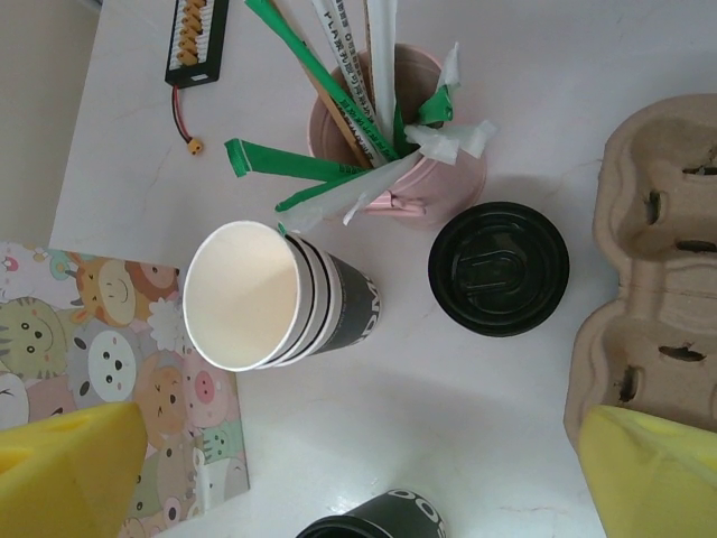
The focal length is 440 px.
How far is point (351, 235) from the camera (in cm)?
39.1
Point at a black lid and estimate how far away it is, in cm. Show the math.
Pixel: (499, 262)
Opposite edges: (429, 269), (568, 269)
Size in pixels = 568 − 429 = 139 px
Actual size ≈ 8.8 cm
Distance = focal length × actual size ÷ size in pixels = 440 × 8.8 ÷ 139 = 27.9 cm
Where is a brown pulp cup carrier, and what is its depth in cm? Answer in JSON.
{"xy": [645, 350], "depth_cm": 26.4}
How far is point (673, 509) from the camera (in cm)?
6.8
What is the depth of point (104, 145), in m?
0.573
